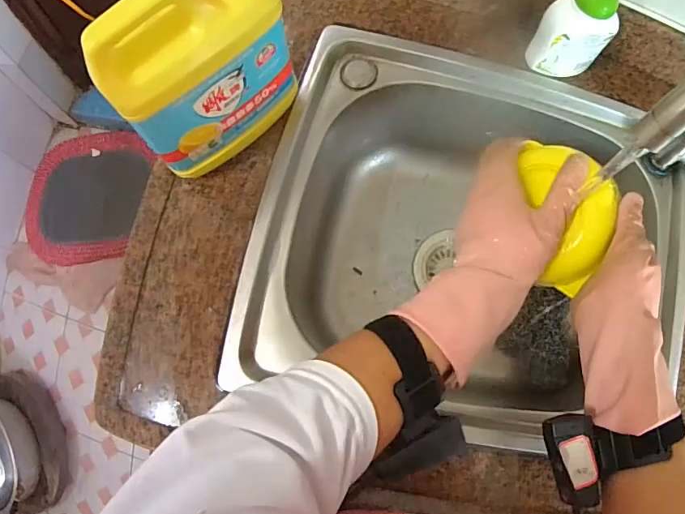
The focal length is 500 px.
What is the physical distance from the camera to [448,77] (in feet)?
1.632

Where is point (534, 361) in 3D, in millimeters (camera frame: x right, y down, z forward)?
(229, 128, 558)

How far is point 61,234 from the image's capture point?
1.343 meters

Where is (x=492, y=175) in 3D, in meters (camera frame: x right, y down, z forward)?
(0.117, -0.065, 0.377)

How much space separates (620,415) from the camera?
11.25 inches

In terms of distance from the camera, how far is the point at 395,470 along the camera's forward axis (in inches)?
12.76

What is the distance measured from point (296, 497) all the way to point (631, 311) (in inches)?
10.08

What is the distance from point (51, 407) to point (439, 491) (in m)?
1.290

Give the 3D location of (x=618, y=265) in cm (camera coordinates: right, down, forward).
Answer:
(20.1, 0.5, 32.4)

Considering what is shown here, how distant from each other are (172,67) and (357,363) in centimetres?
23.5

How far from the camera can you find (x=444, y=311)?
1.046 feet

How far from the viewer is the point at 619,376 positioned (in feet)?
0.979

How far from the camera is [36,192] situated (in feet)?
4.510

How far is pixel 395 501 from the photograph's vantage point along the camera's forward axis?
414 mm

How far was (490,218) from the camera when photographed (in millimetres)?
358

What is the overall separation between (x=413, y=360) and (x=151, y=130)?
0.855 ft
